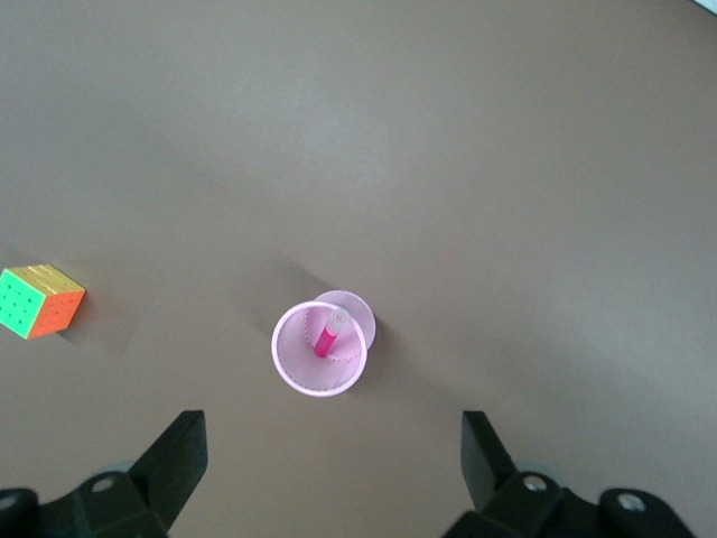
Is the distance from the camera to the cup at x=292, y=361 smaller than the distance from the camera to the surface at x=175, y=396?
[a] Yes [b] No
a
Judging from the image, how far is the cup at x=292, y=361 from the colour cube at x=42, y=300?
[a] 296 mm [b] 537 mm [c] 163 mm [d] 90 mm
a
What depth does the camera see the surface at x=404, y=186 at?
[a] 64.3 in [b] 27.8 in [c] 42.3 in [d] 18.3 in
d
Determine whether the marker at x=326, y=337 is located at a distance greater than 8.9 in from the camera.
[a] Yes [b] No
a
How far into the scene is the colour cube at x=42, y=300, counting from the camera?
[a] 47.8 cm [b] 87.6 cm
a
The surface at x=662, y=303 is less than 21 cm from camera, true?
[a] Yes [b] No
b
